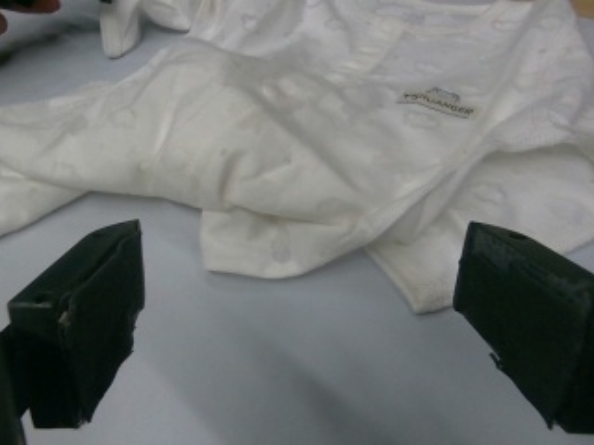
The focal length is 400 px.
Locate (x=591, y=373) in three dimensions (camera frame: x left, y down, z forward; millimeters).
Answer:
(-47, 25, 70)

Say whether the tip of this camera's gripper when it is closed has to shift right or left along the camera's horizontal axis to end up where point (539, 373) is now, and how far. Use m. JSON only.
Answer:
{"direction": "right", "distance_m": 0.046}

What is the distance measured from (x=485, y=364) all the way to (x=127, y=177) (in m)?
0.175

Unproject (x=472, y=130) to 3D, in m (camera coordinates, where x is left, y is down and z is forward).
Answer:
(-0.092, -0.049, 0.222)

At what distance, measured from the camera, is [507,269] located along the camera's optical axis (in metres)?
0.084

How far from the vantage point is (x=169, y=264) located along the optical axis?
18.9 centimetres

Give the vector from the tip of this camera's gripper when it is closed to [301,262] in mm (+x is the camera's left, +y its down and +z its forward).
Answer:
(-4, 11, 68)

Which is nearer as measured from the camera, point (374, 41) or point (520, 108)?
point (520, 108)

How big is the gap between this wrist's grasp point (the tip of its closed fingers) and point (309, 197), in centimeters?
6.6

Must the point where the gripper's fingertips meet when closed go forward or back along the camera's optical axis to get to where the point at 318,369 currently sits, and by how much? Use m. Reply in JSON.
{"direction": "forward", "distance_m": 0.044}

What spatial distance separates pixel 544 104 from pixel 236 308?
0.186m

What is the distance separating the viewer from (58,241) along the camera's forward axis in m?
0.201

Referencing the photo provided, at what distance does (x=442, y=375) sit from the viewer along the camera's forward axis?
154 mm

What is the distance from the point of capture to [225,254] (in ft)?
0.606

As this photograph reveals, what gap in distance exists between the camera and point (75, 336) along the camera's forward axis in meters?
0.063

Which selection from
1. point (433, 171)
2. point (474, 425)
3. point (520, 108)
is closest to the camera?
point (474, 425)

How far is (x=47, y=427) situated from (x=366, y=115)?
0.666 ft

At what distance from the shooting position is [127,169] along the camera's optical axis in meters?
0.192

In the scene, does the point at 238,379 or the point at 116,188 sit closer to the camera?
the point at 238,379

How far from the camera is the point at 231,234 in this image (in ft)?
0.624

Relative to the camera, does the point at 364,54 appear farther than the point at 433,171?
Yes

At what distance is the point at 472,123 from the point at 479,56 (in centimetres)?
6.0

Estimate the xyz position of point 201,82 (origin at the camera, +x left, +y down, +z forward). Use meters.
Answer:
(0.047, -0.068, 0.193)

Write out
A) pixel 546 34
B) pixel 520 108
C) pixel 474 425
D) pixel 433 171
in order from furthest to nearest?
pixel 546 34 → pixel 520 108 → pixel 433 171 → pixel 474 425

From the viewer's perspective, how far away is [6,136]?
205mm

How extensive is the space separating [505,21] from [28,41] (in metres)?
0.373

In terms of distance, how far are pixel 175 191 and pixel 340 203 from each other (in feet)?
0.257
